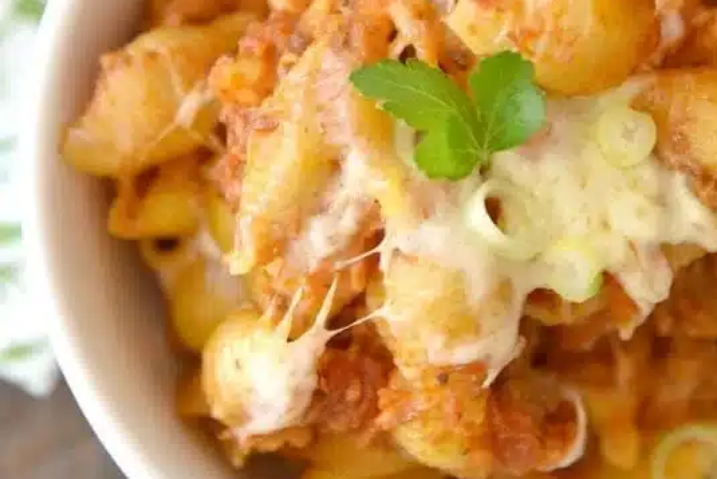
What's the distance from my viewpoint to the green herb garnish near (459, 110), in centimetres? 30.9 centimetres
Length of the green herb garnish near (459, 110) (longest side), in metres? 0.027 metres
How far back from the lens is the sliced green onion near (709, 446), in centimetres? 35.5 centimetres
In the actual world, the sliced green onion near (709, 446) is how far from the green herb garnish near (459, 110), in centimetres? 8.2 centimetres
